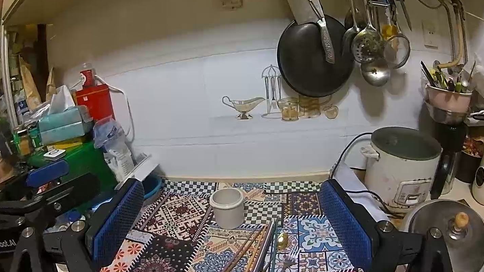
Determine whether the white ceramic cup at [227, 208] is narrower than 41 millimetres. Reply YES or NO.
NO

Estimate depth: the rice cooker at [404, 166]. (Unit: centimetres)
38.1 centimetres

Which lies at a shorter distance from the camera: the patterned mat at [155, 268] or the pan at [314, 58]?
The patterned mat

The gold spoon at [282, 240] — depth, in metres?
0.458 metres

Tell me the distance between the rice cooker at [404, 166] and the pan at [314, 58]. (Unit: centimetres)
37.3 centimetres

